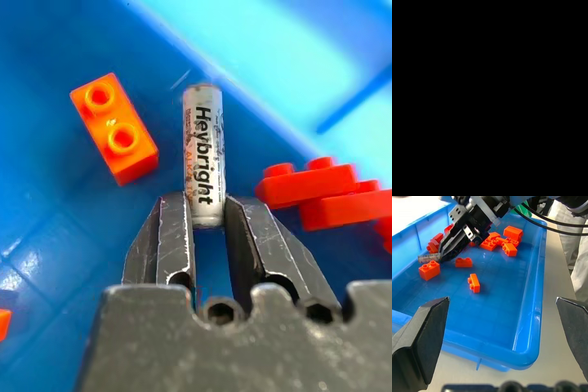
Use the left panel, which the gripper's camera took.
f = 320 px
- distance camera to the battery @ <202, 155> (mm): 102
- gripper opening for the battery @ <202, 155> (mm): 13
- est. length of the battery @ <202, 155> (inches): 1.9
